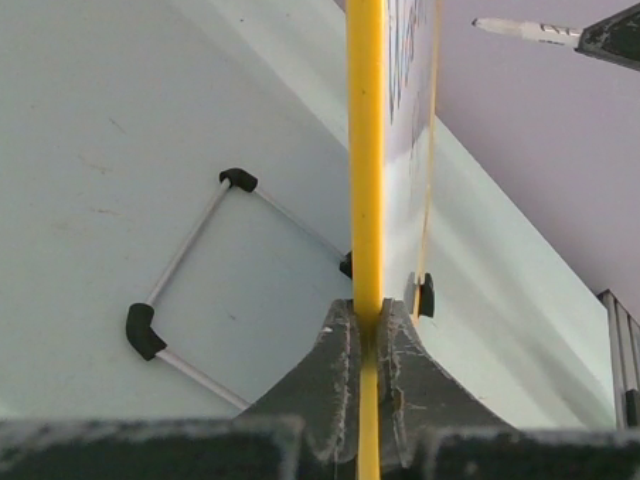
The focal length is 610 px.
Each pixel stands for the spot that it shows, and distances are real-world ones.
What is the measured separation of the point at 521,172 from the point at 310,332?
1.721 ft

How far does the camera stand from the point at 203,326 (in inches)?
12.03

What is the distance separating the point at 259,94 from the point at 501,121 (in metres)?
0.400

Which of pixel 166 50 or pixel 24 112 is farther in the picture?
pixel 166 50

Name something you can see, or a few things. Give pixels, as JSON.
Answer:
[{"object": "wire stand", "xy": [143, 332]}]

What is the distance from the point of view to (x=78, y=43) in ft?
1.230

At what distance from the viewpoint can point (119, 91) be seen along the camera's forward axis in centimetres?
37.3

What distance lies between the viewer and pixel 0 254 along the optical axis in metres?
0.260

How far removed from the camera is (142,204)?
1.079ft

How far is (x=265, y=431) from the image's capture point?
35 millimetres

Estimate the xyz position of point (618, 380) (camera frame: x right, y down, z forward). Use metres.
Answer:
(0.330, 0.155, 0.643)

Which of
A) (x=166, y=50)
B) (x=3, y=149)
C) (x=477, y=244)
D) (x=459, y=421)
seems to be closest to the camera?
(x=459, y=421)

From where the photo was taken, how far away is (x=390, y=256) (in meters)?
0.150

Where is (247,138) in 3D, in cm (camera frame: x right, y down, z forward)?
(-5.0, -7.1, 43.4)

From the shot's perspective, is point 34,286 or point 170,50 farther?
point 170,50

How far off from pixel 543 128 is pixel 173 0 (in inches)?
18.93

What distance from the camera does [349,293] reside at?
1.330ft

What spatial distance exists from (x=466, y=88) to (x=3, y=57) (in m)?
0.573
